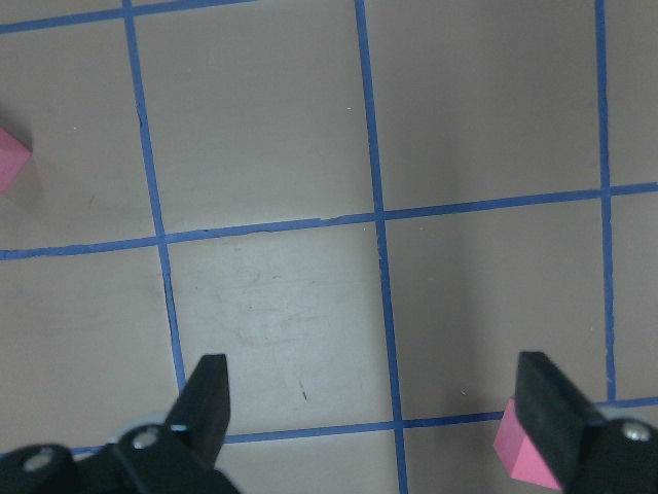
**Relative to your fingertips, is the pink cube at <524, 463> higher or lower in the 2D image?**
lower

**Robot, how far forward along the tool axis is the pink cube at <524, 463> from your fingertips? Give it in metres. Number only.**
0.284

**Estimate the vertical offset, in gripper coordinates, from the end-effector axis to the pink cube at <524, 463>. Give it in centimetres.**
down by 24.4

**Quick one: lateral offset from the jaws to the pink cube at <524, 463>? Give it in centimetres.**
right by 17.1

